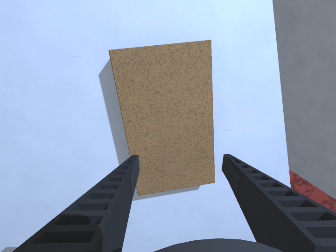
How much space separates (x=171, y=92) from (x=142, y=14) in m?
0.111

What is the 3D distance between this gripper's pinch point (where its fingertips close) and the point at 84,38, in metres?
0.210

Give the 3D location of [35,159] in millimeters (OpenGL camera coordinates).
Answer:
(-211, -53, -250)

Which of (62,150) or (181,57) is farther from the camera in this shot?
(62,150)

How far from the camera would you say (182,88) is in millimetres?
217

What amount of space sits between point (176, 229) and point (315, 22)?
67.9 centimetres

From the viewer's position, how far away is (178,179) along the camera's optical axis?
25.7cm

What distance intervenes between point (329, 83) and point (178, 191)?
57.0 cm

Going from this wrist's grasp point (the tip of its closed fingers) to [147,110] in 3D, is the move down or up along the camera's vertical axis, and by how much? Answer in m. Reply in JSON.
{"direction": "up", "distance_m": 0.049}

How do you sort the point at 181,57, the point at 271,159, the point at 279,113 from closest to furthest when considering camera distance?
1. the point at 181,57
2. the point at 279,113
3. the point at 271,159

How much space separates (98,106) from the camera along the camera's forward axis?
23.8 cm

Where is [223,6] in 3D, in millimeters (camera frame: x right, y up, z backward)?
(77, 167, -220)

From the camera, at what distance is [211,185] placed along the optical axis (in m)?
0.304

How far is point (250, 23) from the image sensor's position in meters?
0.230

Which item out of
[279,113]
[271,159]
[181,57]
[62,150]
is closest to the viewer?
[181,57]

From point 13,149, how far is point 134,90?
0.212 metres

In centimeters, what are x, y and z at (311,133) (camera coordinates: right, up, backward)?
(54.9, -2.9, -60.3)

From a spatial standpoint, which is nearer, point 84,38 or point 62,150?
point 84,38

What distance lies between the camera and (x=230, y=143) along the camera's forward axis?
0.282 m

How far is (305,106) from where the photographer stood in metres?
0.588

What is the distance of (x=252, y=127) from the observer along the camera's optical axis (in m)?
0.278

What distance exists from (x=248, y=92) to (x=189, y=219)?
0.269 m

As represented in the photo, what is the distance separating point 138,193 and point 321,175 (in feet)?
2.482

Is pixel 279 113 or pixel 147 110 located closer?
pixel 147 110

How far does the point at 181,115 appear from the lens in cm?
22.7

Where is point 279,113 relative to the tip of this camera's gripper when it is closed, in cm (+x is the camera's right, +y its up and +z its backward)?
(18.6, 4.9, -15.7)

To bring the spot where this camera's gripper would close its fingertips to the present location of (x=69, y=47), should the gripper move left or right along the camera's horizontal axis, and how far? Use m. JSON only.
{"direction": "left", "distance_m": 0.143}
